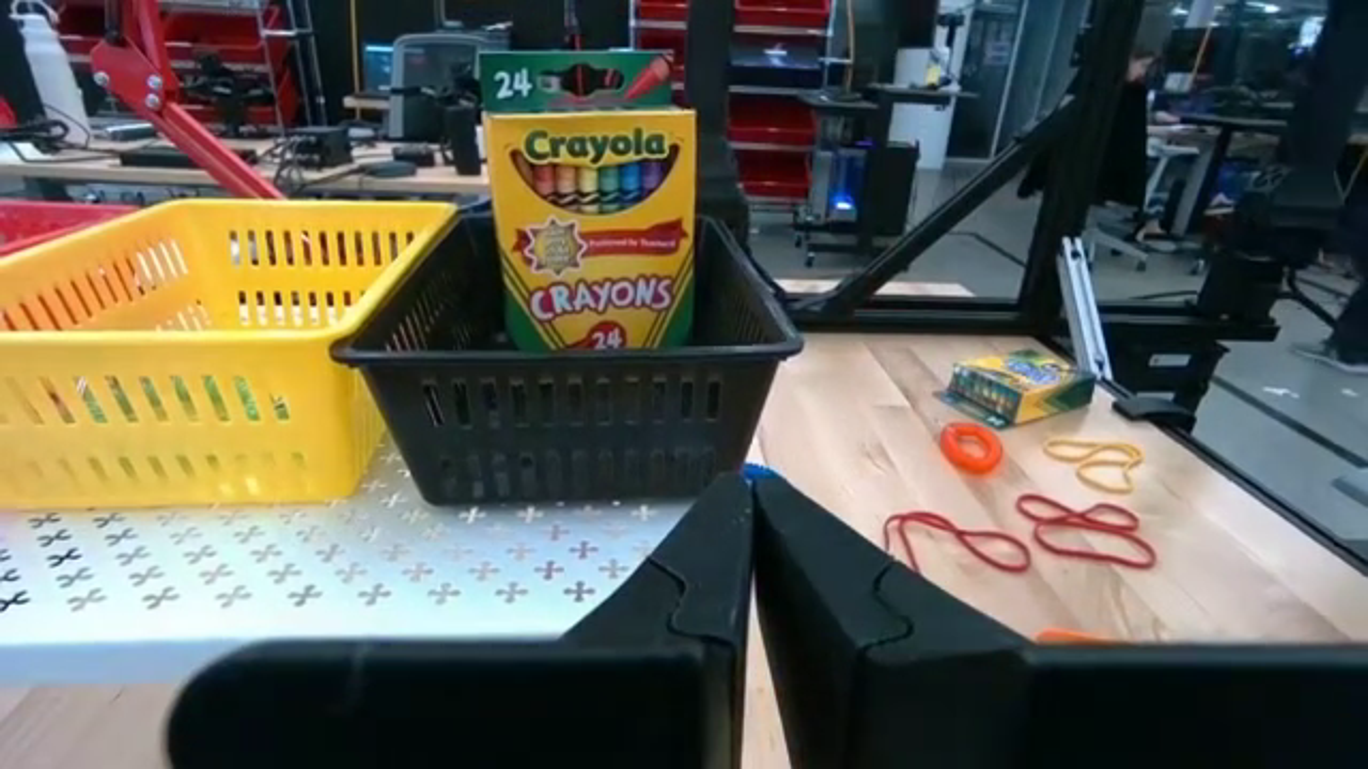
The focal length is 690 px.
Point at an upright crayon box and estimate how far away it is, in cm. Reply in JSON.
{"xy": [588, 203], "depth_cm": 24.7}
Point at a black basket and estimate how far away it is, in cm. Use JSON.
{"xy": [569, 396], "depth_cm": 17.4}
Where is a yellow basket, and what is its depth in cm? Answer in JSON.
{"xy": [184, 351], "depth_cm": 16.1}
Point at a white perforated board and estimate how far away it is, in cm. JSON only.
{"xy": [321, 577], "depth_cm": 17.1}
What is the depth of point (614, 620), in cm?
6.3
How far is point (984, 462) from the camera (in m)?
0.493
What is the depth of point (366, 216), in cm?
28.8
